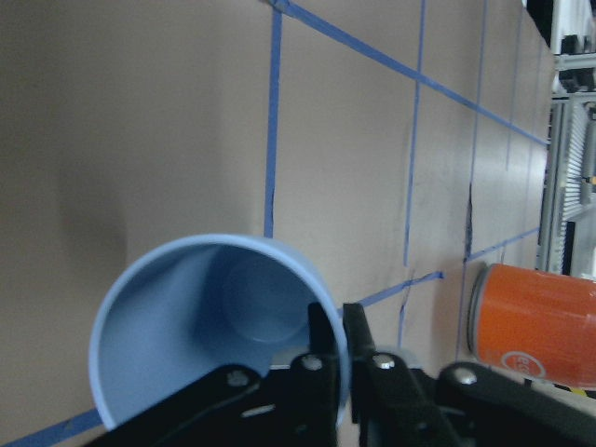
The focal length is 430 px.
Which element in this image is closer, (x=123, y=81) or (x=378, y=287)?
(x=123, y=81)

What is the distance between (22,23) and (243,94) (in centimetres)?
11.9

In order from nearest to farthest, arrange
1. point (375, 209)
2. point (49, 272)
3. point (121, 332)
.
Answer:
point (121, 332), point (49, 272), point (375, 209)

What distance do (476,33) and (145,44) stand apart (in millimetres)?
427

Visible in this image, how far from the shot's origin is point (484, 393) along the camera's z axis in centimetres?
10.4

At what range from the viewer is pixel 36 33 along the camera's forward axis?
0.19 metres

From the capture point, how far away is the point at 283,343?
22.0 cm

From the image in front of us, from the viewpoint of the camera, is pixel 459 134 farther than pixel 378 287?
Yes

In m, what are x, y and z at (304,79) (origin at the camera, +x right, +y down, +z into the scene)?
(0.003, -0.102, 0.303)

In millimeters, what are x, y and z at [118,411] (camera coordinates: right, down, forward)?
(-61, 63, 145)

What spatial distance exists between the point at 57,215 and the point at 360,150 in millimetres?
230

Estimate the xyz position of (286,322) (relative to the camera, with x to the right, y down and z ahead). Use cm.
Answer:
(-0.7, 5.0, 22.2)

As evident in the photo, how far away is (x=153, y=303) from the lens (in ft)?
0.57

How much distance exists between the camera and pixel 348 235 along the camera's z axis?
1.141 feet

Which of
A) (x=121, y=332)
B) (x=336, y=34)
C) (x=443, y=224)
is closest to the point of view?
(x=121, y=332)

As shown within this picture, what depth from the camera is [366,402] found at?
0.11 m

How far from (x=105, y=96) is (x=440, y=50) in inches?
13.96

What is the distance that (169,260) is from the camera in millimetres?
162

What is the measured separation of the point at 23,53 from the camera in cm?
18.5

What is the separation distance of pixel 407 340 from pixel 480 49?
0.36 metres

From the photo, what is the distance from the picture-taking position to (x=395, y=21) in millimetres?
377

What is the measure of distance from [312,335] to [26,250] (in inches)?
5.54

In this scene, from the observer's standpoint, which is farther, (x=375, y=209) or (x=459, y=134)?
(x=459, y=134)
